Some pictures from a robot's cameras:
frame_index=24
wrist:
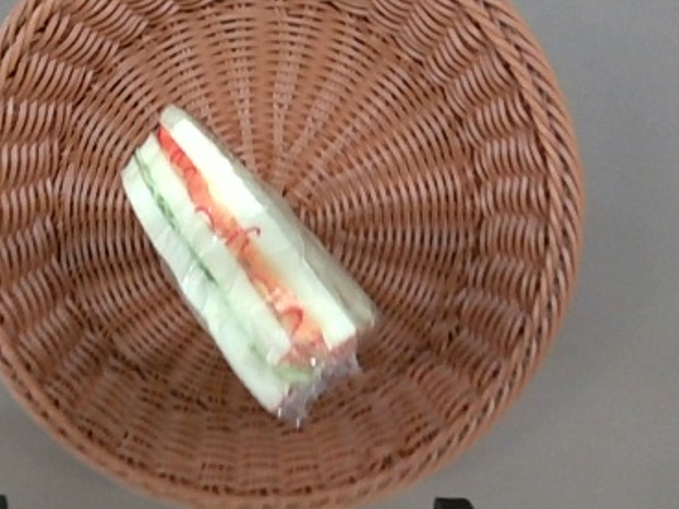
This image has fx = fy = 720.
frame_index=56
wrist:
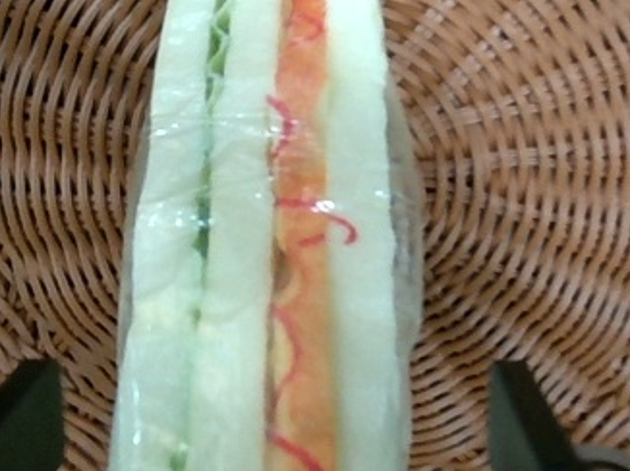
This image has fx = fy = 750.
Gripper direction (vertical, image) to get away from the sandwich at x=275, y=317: down.
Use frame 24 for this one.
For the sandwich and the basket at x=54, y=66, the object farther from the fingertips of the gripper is the basket.
